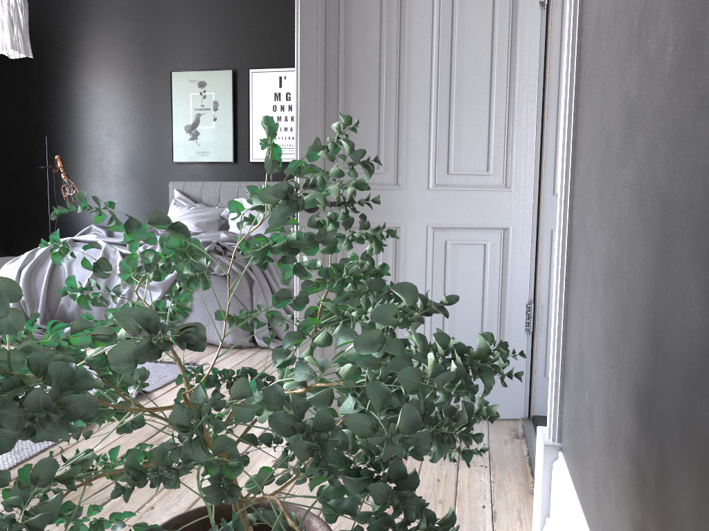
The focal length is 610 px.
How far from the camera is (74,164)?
25.2 ft

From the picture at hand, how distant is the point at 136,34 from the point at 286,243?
745 centimetres

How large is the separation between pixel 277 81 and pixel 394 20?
15.2 feet

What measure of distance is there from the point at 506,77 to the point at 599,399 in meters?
1.91

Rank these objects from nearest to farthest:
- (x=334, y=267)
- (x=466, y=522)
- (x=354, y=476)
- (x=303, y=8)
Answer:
(x=354, y=476) < (x=334, y=267) < (x=466, y=522) < (x=303, y=8)

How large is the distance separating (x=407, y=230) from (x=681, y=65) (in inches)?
78.1

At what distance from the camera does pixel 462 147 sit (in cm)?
273

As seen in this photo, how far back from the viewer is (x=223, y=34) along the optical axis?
7140 millimetres

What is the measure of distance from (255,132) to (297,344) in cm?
639

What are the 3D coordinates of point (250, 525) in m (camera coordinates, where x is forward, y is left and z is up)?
(1.06, 0.18, -0.43)

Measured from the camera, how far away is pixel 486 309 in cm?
281

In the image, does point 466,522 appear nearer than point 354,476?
No

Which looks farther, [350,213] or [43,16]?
[43,16]

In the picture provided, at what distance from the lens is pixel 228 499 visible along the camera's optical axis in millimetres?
921

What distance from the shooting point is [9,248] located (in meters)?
7.97

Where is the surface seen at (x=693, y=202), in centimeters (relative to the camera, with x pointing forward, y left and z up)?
(70, -39, 9)

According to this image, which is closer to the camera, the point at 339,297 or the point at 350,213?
the point at 339,297

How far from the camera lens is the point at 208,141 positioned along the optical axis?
23.8ft

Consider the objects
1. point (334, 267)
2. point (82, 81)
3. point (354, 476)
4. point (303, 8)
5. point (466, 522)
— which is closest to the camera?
point (354, 476)

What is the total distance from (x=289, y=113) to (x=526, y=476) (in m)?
5.62

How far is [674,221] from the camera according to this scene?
0.77 meters

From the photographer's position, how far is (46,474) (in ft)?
2.25

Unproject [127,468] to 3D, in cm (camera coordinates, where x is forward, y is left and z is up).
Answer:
(68, 25, -21)
